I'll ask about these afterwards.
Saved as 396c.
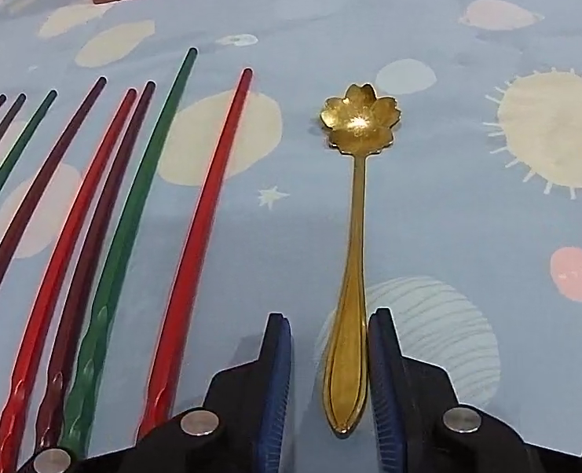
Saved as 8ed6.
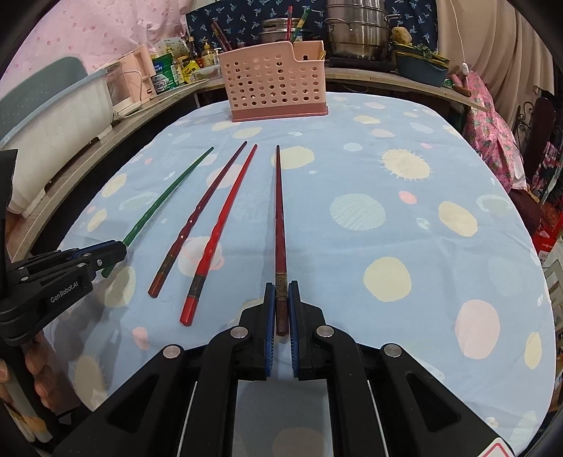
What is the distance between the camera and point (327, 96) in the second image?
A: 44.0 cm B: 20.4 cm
A
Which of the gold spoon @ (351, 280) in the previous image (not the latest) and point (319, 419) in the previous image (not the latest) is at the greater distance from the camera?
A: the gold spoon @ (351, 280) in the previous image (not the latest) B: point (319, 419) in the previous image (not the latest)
A
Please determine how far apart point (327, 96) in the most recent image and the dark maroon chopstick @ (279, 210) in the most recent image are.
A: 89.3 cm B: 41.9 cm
B
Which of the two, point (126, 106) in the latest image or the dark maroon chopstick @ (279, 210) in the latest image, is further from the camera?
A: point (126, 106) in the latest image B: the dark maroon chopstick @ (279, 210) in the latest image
A
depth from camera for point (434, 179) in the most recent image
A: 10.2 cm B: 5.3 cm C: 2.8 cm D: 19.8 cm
D
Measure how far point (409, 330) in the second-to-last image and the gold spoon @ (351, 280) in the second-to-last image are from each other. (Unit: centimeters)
2.3 cm.
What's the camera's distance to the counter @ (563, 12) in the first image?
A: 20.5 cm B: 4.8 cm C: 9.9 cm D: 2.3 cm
A
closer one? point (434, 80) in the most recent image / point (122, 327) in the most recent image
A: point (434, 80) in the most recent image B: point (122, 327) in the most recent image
B
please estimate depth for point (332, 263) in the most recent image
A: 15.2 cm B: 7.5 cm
A
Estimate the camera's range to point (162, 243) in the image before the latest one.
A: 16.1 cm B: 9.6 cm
A
